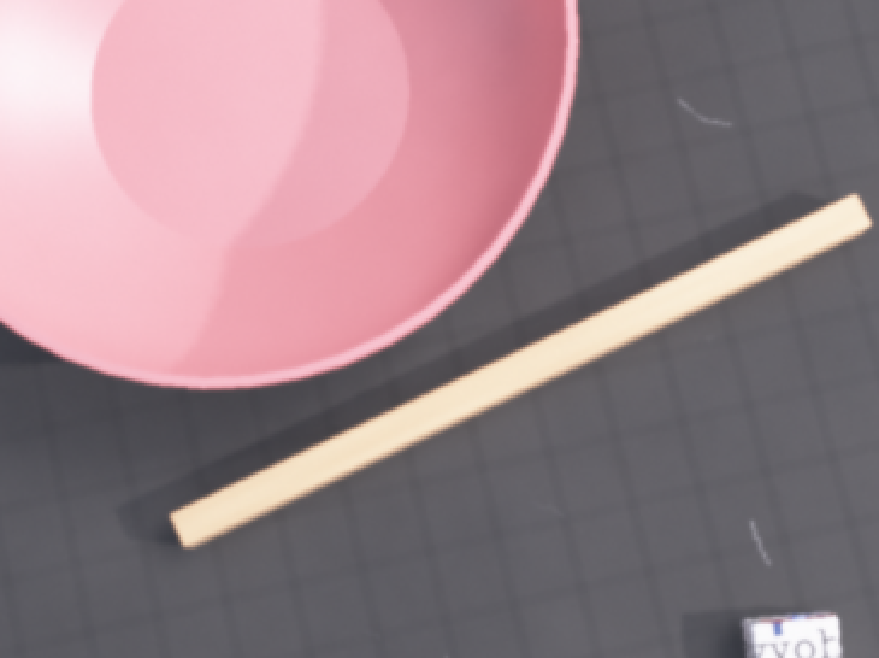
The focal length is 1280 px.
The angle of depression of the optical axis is 80 deg.
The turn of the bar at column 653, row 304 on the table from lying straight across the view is 25 deg.
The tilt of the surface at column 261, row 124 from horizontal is 0 deg.
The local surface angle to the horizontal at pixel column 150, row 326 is 39 deg.
